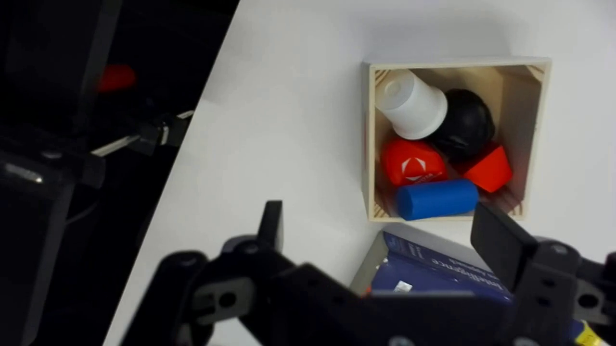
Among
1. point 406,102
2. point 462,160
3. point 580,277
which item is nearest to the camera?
point 580,277

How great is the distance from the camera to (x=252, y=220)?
367mm

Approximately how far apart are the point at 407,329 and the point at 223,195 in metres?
0.30

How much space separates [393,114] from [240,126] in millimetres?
140

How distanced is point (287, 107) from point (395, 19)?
12.0 centimetres

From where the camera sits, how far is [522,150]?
0.30 m

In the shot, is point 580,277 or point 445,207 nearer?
point 580,277

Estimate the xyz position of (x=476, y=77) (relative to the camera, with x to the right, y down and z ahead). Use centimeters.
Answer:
(15.2, -8.9, 32.3)

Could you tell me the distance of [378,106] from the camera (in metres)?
0.30

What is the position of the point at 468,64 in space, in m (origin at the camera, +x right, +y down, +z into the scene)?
(0.121, -0.084, 0.269)

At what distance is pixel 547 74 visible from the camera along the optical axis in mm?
268

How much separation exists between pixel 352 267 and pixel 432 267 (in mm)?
87

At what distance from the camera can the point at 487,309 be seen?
90 mm

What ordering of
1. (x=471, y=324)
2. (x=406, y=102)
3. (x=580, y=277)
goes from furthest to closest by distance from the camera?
1. (x=406, y=102)
2. (x=580, y=277)
3. (x=471, y=324)

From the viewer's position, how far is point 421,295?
0.10m

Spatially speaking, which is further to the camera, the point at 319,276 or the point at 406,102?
the point at 406,102

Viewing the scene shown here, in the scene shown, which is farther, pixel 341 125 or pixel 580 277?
pixel 341 125

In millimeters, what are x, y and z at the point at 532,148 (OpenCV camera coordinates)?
(183, -21, 291)

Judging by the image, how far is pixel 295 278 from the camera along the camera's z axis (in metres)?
0.09

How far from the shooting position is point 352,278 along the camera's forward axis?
1.278 ft

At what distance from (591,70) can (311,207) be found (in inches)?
11.02

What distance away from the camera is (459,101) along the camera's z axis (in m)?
0.30

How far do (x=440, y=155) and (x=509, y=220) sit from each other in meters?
0.20
